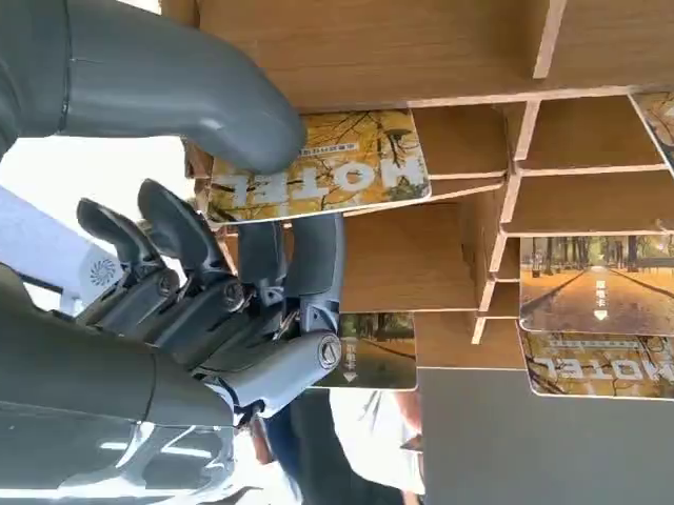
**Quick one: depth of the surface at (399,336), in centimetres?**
19.9

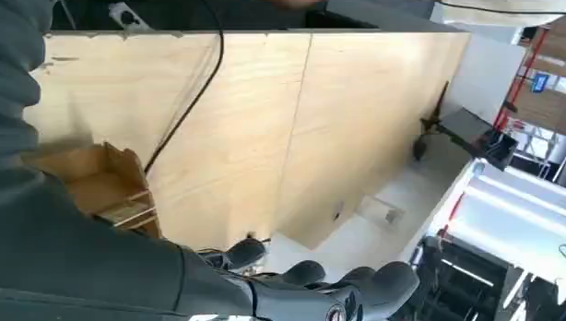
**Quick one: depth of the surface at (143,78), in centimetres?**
42.4

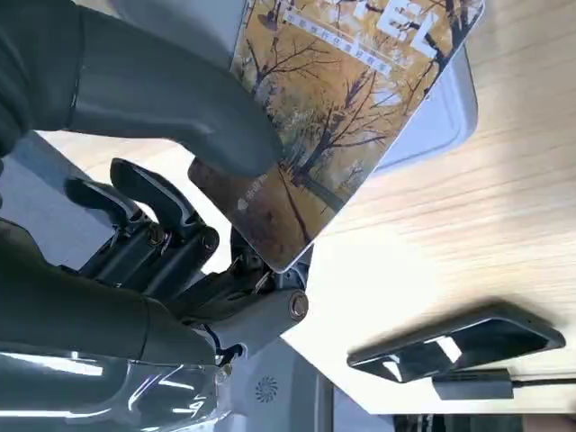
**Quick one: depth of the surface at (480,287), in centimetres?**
24.7

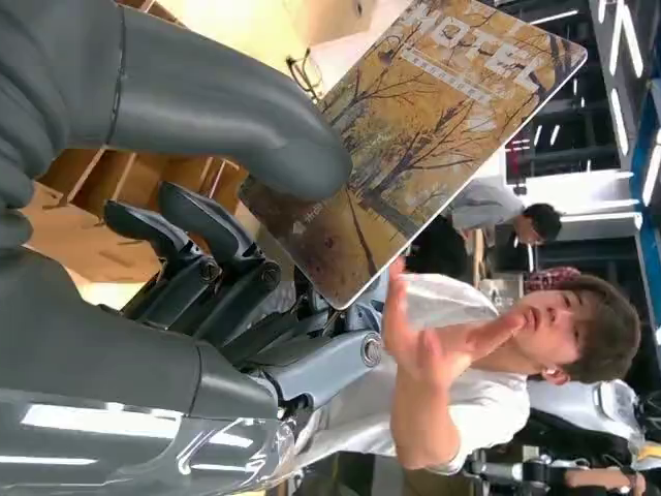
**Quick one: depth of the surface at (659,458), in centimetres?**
156.7

